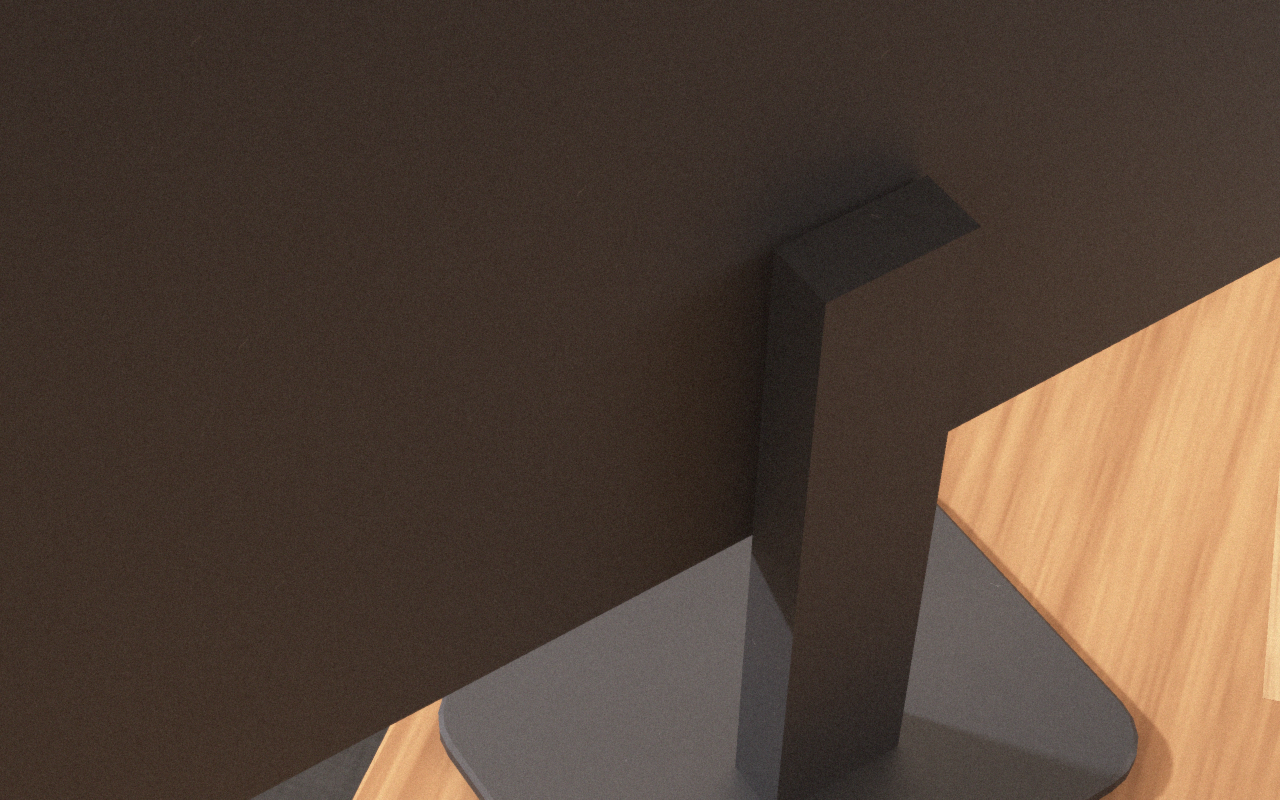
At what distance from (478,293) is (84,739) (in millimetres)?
165

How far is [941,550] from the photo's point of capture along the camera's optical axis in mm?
1007

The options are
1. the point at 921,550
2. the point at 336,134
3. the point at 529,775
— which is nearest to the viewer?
the point at 336,134

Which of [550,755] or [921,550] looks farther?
[550,755]

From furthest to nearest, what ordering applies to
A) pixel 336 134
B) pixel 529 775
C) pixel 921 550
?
pixel 529 775, pixel 921 550, pixel 336 134

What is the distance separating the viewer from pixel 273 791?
1.680 metres

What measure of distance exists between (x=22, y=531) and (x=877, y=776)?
1.312 feet

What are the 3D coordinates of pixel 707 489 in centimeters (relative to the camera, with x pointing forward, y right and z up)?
(80.6, 2.1, -2.8)

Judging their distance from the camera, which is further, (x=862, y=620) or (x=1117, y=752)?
(x=1117, y=752)

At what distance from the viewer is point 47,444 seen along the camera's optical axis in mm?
619

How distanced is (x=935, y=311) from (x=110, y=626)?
0.254 metres

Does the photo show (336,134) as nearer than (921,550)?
Yes

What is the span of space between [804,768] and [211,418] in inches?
13.34

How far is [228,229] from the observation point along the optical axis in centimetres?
60.6

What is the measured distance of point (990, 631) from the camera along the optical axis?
982 millimetres

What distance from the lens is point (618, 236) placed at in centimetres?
69.4

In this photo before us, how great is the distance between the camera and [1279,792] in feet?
3.115

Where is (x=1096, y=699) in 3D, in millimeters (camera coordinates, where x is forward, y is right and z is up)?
(963, 169, -111)

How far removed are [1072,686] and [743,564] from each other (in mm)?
133

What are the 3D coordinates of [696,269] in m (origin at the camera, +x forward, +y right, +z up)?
(0.725, 0.016, 0.036)

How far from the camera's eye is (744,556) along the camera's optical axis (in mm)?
1004

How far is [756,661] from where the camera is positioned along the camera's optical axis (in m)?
0.881

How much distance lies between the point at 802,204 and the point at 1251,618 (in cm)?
35.6
